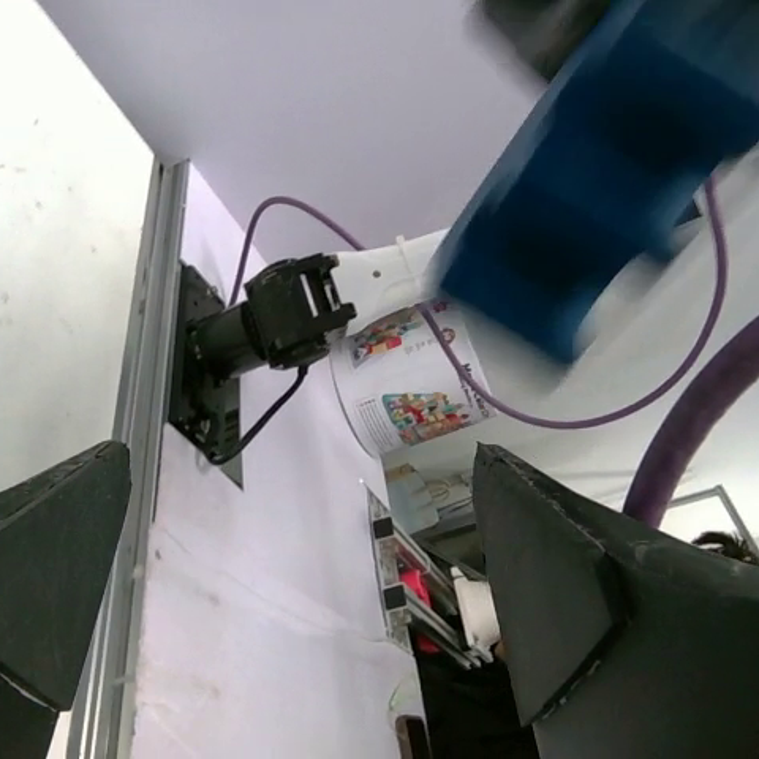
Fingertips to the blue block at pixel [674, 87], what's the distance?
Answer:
Distance is 103 millimetres.
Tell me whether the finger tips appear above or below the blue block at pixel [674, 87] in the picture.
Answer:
In the picture, the finger tips are below the blue block at pixel [674, 87].
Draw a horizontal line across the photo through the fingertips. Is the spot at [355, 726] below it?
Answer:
Yes.
